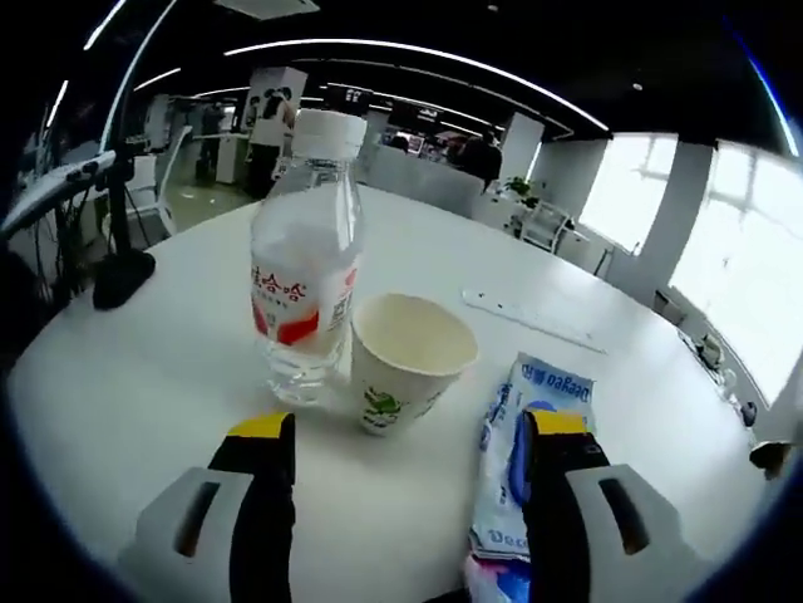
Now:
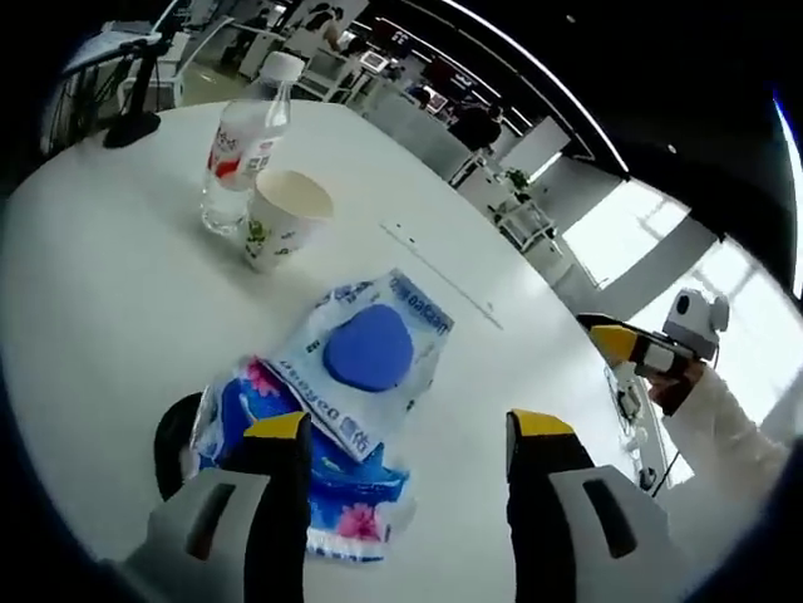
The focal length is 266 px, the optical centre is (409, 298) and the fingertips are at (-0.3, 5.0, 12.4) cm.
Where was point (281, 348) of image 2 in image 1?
[476, 518]
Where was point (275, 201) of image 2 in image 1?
[407, 365]
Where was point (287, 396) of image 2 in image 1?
[518, 565]
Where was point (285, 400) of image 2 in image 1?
[518, 571]
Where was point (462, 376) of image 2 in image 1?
[617, 433]
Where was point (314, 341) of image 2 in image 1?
[500, 489]
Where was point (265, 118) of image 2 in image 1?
[336, 235]
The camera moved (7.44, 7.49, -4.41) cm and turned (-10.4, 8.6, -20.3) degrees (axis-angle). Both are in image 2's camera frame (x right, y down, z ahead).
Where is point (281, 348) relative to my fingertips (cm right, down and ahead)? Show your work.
Same point in image 1: (476, 518)
Lens distortion: too large to triangulate
Depth by eye ~ 18.5 cm
Right of the camera ~ -9.8 cm
Down from the camera ~ 3.8 cm
Offset = (right, down, depth) - fingertips = (-9.8, 3.8, 18.5) - (-0.3, 5.0, 12.4) = (-9.5, -1.2, 6.1) cm
Between the fingers? no
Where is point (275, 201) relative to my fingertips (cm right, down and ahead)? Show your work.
Same point in image 1: (407, 365)
Lens distortion: too large to triangulate
Depth by eye ~ 18.6 cm
Right of the camera ~ -10.9 cm
Down from the camera ~ -7.9 cm
Offset = (right, down, depth) - fingertips = (-10.9, -7.9, 18.6) - (-0.3, 5.0, 12.4) = (-10.6, -12.9, 6.2) cm
Between the fingers? no
